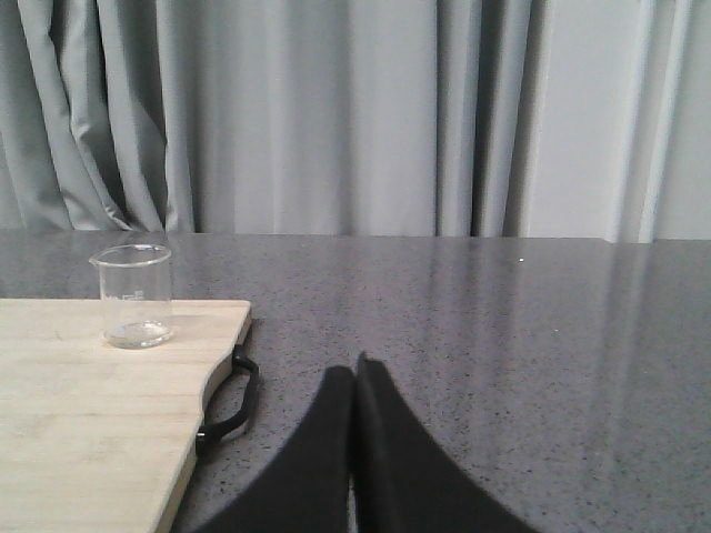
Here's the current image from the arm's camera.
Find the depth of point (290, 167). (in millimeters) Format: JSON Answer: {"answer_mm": 754}
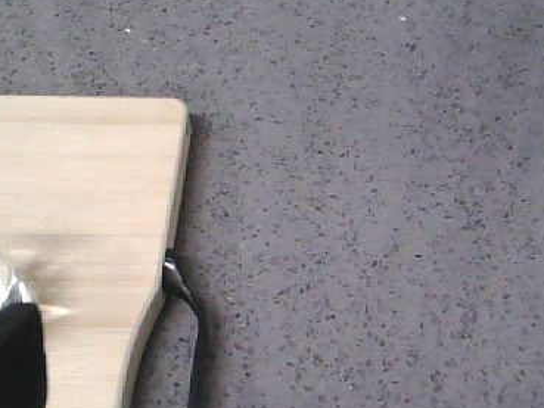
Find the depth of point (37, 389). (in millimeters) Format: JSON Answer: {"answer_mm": 102}
